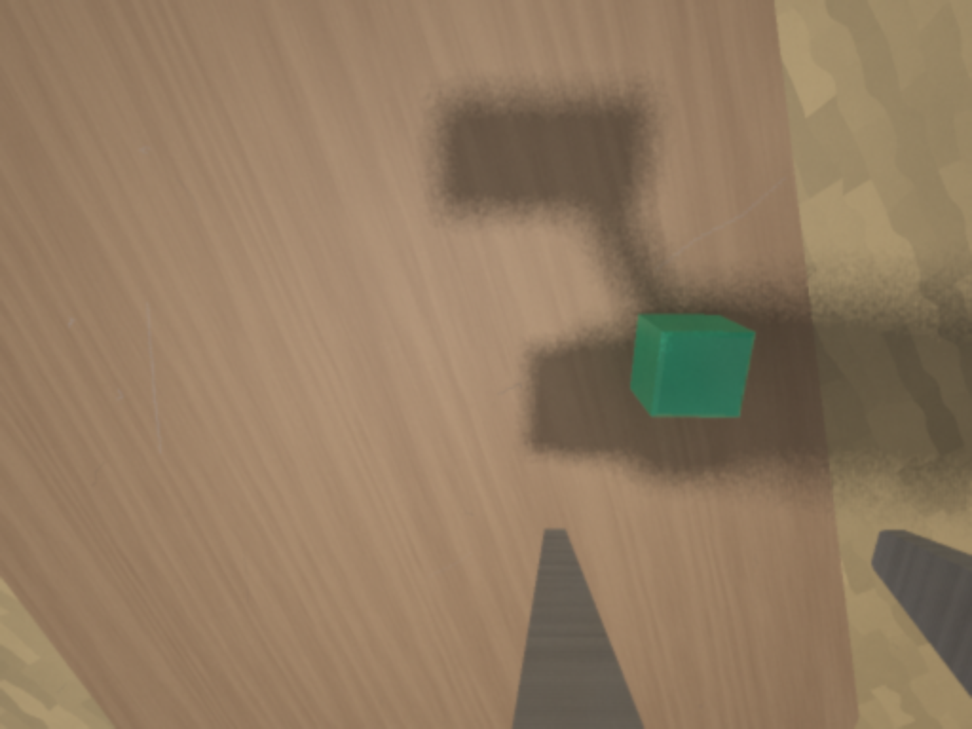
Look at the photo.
[INFO] Image-frame vertical shift to point the gripper at the cube located at (690, 365): Up
[INFO] end effector to the cube located at (690, 365) axial: 50 millimetres
[INFO] the spot at (207, 498) forward offset from fingertips along the tool axis: 81 millimetres
